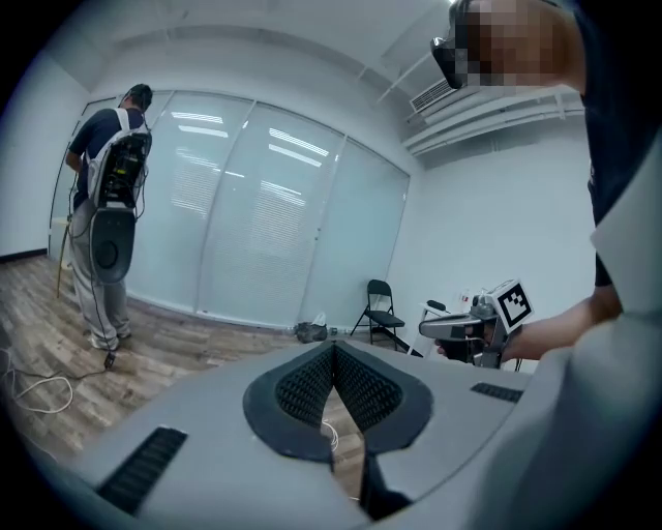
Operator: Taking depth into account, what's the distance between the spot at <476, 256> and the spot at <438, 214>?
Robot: Approximately 0.85 meters
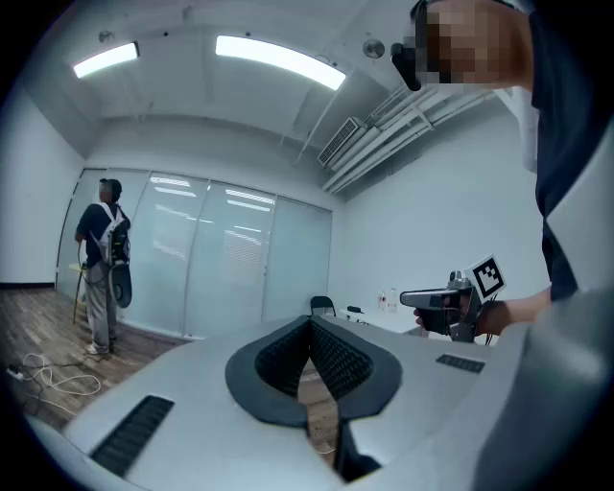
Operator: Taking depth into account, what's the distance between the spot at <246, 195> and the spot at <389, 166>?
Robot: Approximately 2.58 meters
